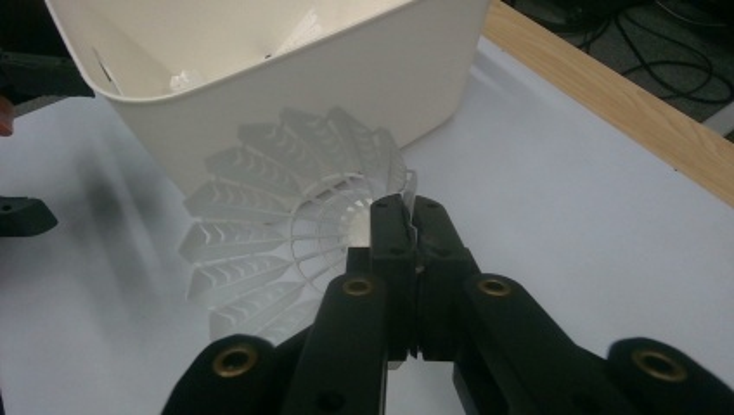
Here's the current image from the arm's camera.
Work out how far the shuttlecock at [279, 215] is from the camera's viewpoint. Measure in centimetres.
About 16.2cm.
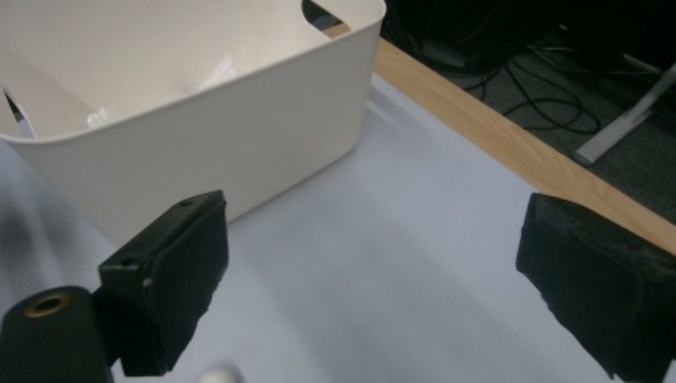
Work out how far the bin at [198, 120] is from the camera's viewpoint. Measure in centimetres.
About 19.9cm.
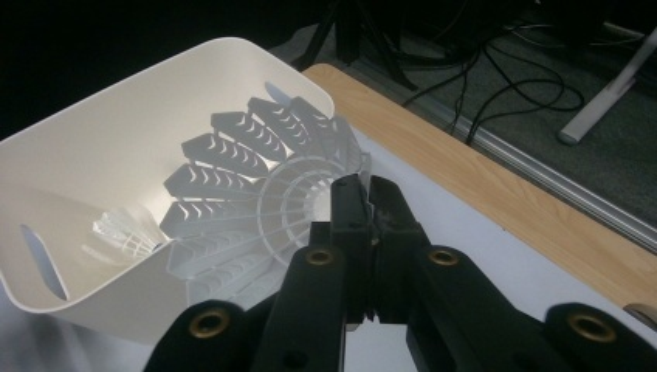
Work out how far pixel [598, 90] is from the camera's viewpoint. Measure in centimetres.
About 138.6cm.
